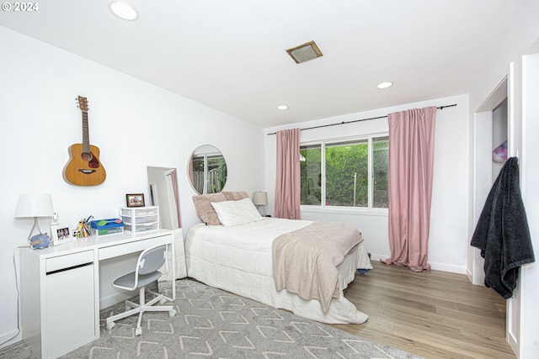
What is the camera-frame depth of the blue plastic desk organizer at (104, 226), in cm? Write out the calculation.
Edges: (90, 228), (123, 225)
Physical size parallel to the image plane ≈ 33.5 cm
Size in the image = √((123 − 90)² + (228 − 225)²) = 33 px
Focal length ≈ 240 px
Distance = focal length × physical size / size in the image = 240 × 33.5 / 33 = 243.6 cm
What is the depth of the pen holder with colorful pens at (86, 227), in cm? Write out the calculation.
Edges: (89, 215), (85, 237)
Physical size parallel to the image plane ≈ 20.9 cm
Size in the image = √((89 − 85)² + (237 − 215)²) = 22 px
Distance = focal length × physical size / size in the image = 240 × 20.9 / 22 = 228.0 cm
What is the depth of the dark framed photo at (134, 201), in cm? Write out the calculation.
Edges: (125, 200), (144, 200)
Physical size parallel to the image plane ≈ 21.4 cm
Size in the image = 144 − 125 = 19 px
Distance = focal length × physical size / size in the image = 240 × 21.4 / 19 = 270.3 cm
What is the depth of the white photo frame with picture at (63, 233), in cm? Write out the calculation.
Edges: (50, 234), (72, 234)
Physical size parallel to the image plane ≈ 18.4 cm
Size in the image = 72 − 50 = 22 px
Distance = focal length × physical size / size in the image = 240 × 18.4 / 22 = 200.7 cm
